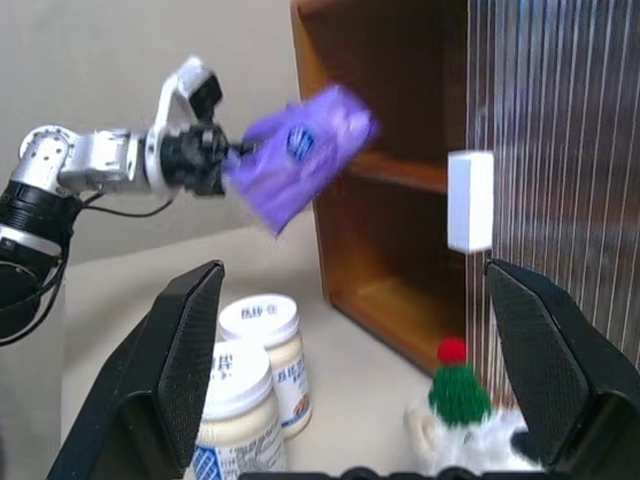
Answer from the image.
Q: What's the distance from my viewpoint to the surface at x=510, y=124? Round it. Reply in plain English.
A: Roughly 26 cm from the viewpoint.
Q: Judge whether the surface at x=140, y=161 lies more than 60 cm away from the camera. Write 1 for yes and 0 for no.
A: 0
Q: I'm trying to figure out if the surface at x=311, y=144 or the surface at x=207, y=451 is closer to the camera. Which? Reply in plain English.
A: The surface at x=207, y=451, I think.
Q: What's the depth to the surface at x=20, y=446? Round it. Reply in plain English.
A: Its depth is about 94 cm.
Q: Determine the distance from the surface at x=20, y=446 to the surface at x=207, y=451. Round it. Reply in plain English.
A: Just about 96 cm.
